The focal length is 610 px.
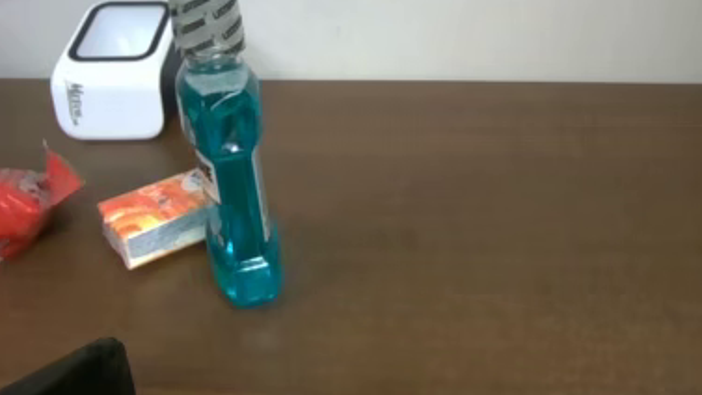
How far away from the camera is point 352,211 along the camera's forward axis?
430 mm

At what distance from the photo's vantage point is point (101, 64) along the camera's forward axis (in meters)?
0.515

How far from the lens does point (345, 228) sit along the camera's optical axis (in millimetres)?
413

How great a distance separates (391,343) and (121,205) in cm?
19.3

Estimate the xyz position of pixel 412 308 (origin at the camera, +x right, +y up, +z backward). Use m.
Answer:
(0.036, -0.062, -0.346)

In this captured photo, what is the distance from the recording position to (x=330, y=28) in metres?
0.606

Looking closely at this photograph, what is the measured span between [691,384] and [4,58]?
27.65 inches

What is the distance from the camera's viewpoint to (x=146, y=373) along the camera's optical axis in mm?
323

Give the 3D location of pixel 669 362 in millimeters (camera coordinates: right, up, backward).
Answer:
(163, -85, -298)

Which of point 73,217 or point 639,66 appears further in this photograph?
point 639,66

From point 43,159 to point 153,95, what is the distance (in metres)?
0.102

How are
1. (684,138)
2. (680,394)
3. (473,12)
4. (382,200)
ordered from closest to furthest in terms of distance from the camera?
(680,394), (382,200), (684,138), (473,12)

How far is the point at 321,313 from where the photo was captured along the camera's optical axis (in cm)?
34.8

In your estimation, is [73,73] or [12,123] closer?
[73,73]

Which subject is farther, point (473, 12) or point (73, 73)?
point (473, 12)

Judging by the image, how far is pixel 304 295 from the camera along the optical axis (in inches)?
14.25

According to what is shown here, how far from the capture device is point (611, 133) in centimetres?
50.3

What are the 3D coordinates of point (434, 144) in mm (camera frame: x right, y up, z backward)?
(72, 45, -504)

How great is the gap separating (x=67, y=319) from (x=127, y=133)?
21.1 centimetres

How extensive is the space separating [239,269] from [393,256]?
97 mm

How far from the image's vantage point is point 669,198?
0.418 metres

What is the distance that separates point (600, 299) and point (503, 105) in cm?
26.6

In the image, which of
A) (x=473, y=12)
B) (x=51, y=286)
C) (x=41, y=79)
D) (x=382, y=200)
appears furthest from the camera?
(x=41, y=79)
